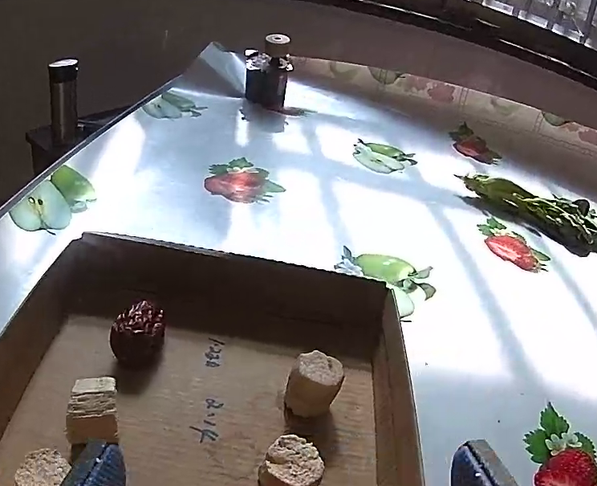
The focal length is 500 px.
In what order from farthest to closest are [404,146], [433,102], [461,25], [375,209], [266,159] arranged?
1. [461,25]
2. [433,102]
3. [404,146]
4. [266,159]
5. [375,209]

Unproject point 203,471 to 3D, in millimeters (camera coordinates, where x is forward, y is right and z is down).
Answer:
(207, -44, 104)

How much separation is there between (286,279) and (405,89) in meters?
0.495

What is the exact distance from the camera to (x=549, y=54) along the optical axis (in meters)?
1.235

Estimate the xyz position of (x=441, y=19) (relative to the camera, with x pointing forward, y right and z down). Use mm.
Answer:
(1194, 380, -608)

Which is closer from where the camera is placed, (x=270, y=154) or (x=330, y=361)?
(x=330, y=361)

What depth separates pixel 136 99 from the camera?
1.372 metres

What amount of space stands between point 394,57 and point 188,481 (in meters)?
1.234

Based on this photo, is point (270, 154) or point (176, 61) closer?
point (270, 154)

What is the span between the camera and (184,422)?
228 millimetres

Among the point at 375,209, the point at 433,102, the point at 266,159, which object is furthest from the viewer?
the point at 433,102

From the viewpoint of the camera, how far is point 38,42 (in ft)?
4.226

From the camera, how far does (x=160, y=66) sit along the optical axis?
131.4 centimetres

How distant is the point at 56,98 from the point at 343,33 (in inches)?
28.72

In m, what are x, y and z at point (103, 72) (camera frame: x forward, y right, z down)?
(1.334, -0.573, -0.523)

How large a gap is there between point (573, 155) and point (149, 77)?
1128 mm

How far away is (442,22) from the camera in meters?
1.172

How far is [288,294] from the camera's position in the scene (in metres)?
0.298

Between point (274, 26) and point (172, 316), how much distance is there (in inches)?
44.48

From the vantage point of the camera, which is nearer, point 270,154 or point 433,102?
point 270,154

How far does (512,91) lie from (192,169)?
1084mm

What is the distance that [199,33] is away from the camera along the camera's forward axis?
1.256 m

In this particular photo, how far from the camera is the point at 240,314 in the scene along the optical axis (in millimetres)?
299
